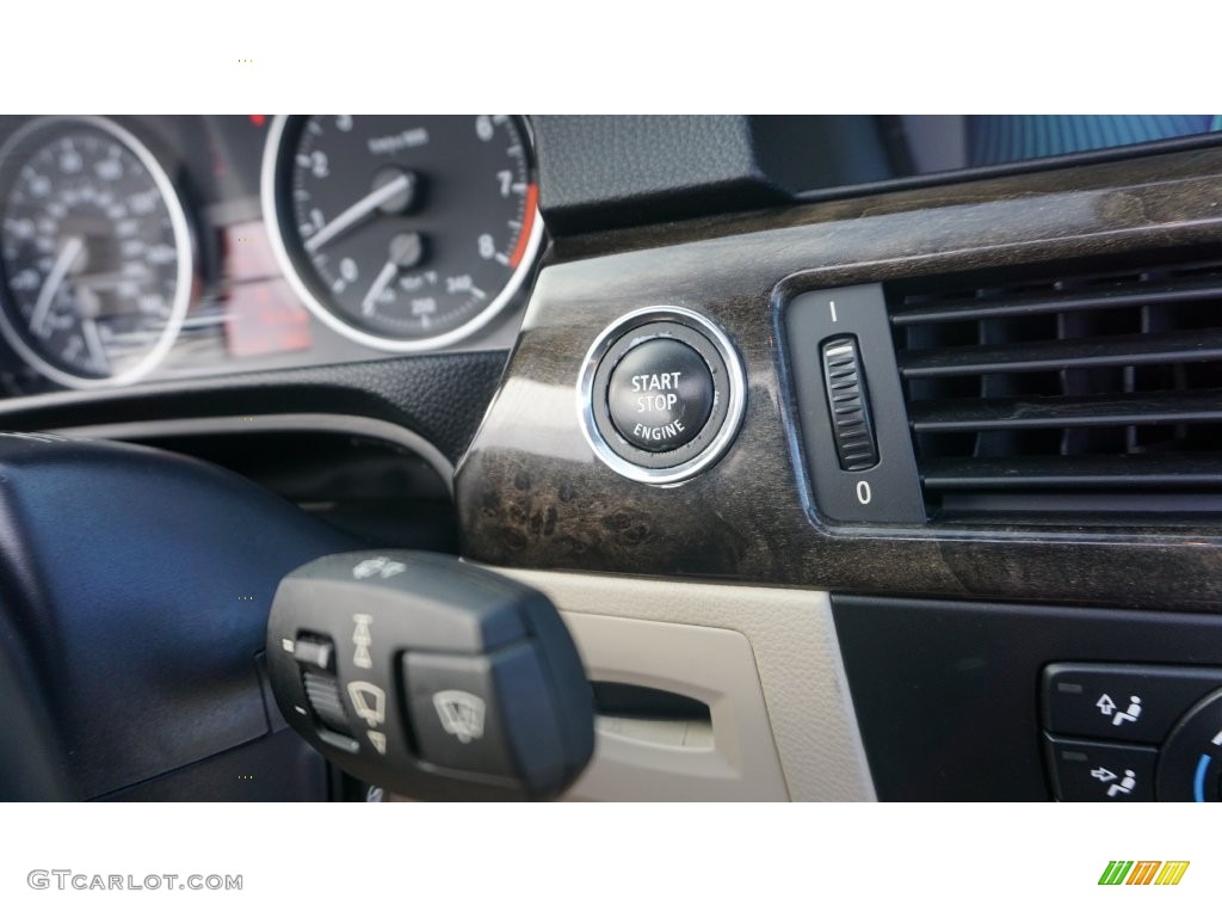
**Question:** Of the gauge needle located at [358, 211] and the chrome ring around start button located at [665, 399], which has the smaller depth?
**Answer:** the chrome ring around start button

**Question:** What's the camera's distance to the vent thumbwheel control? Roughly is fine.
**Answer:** 286mm

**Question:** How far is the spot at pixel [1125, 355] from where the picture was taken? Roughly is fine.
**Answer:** 264mm

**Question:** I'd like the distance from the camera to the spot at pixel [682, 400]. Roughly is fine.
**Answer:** 298mm

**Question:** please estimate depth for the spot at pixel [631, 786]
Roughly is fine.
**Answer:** 332mm

